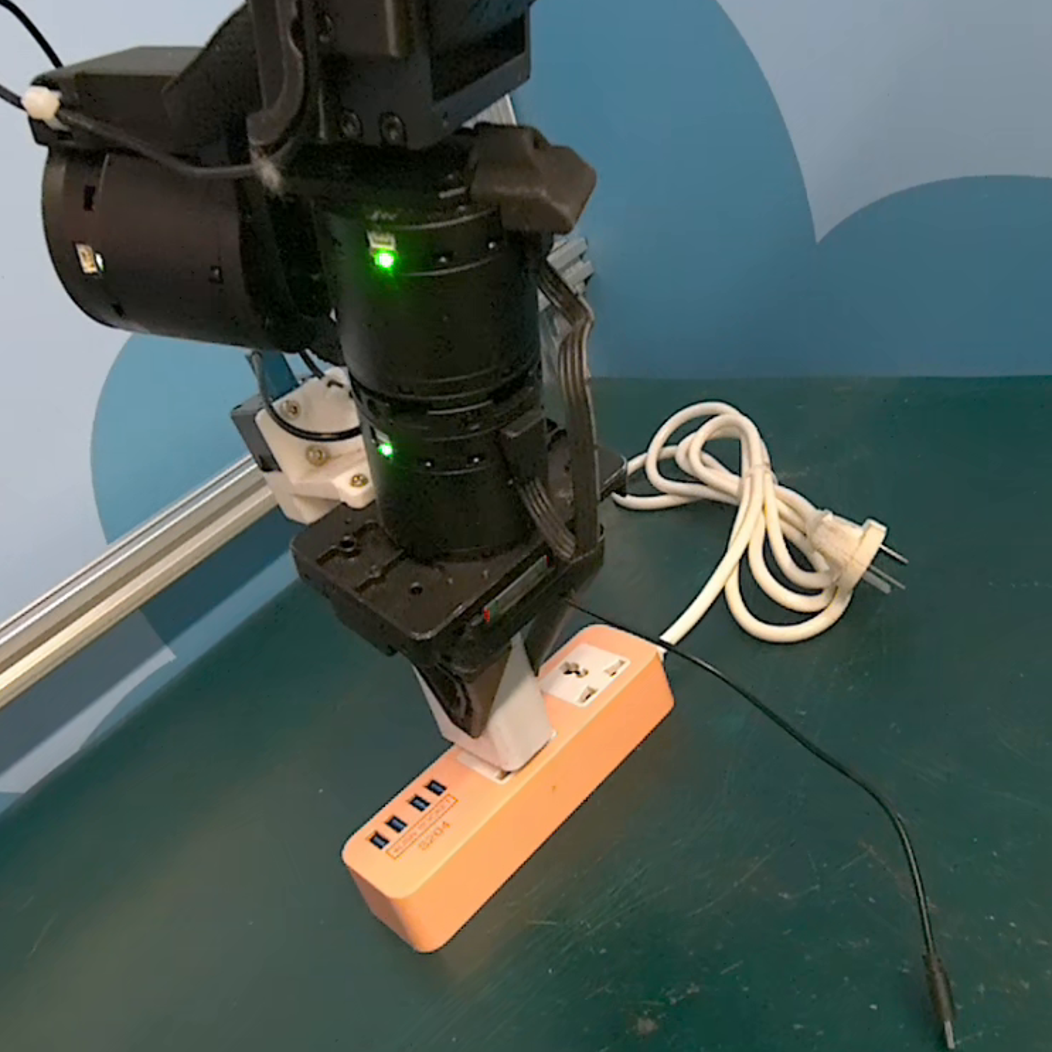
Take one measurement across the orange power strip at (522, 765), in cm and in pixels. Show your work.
Physical size ≈ 15.0 cm
Endpoints: (375, 913), (646, 642)
Apparent size = √((646 - 375)² + (913 - 642)²) = 383 px
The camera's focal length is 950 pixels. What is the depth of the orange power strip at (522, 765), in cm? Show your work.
Distance from the camera = focal length × physical size / apparent size = 950 × 15.0 / 383 = 37.2 cm
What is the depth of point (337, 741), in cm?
47.1
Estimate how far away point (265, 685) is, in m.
0.526
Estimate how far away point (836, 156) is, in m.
0.613
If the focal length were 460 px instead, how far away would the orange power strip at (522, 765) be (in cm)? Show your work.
Distance from the camera = focal length × physical size / apparent size = 460 × 15.0 / 383 = 18.0 cm
